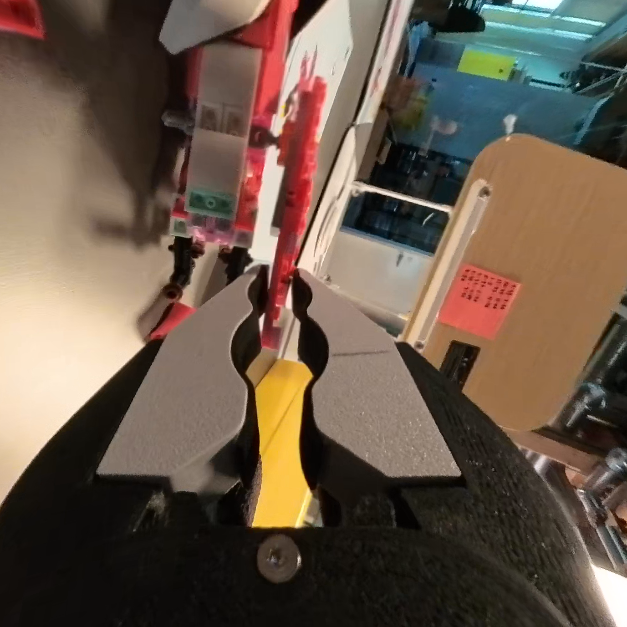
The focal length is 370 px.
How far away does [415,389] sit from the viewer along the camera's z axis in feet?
0.277

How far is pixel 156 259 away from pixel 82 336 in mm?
45

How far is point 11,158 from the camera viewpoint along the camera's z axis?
0.273ft

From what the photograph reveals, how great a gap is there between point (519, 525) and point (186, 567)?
0.051 meters

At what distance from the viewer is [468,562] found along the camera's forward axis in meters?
0.053

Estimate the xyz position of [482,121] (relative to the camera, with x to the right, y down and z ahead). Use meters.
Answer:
(2.068, -2.406, 4.718)

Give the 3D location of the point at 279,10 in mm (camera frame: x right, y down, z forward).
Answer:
(-10, -88, 104)

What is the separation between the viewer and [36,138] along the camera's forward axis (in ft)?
0.286

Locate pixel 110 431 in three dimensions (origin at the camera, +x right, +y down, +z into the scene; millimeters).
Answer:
(-40, 23, 69)

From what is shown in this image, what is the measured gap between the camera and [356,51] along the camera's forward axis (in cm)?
33.7

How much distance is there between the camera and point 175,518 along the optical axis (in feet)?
0.187

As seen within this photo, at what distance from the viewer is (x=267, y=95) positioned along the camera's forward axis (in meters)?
0.116

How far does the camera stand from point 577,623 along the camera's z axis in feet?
0.169

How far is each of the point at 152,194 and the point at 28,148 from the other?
0.054m

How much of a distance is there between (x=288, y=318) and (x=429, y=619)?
1.503 feet

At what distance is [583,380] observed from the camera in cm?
338.8
